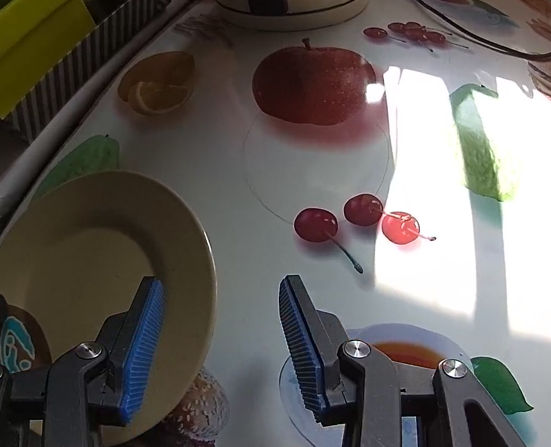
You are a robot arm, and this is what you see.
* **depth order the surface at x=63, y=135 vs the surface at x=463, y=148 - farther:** surface at x=63, y=135
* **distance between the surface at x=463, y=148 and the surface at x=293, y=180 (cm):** 10.3
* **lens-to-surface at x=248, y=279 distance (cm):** 15.4
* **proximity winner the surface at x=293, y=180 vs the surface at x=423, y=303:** surface at x=423, y=303
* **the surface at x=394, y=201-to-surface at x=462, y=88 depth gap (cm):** 2.8
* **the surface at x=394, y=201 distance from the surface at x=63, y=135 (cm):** 26.9
